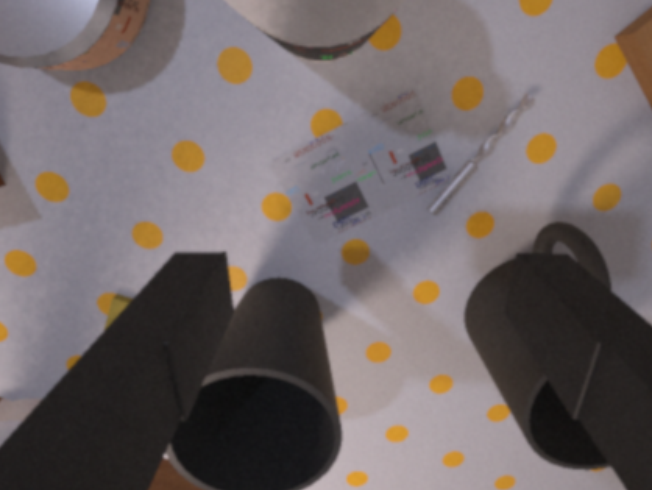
| camera range to the cup at (259, 414) | 20cm |
| distance camera to pixel (489, 230) | 21cm |
| pixel (470, 423) vs pixel (637, 180) nearer camera | Pixel (637, 180) |
